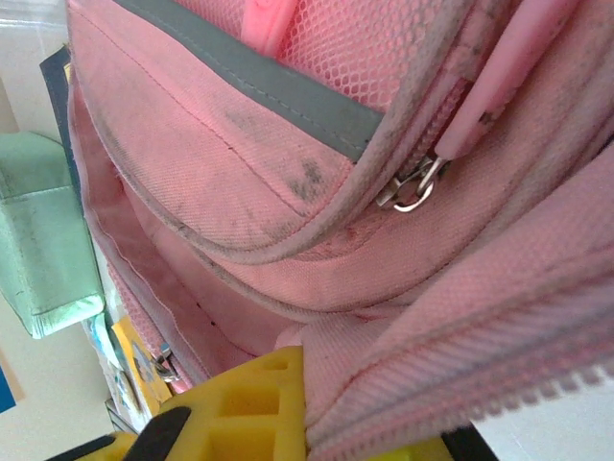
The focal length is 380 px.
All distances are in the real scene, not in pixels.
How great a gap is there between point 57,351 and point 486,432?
752 mm

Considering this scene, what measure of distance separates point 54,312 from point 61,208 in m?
0.14

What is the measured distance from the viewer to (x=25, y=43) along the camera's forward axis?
1.520ft

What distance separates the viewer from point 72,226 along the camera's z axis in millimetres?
479

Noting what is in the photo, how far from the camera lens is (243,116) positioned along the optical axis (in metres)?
0.13

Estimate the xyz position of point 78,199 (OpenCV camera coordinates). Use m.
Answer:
(-0.285, -0.039, 0.470)

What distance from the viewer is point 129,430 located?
2.207ft

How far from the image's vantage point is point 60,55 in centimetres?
36.3

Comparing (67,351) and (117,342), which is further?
(67,351)

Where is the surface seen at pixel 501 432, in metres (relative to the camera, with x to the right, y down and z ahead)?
(0.088, 0.090, 0.167)

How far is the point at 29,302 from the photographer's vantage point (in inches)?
18.50

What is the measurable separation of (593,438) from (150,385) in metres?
0.46

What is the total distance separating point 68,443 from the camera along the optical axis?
0.70m

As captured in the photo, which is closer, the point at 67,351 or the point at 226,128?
the point at 226,128

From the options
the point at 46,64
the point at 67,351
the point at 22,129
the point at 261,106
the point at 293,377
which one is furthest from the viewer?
the point at 67,351

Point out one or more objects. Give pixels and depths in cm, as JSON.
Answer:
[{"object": "zip", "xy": [336, 432], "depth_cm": 5.6}]

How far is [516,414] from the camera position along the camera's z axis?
6.28 inches
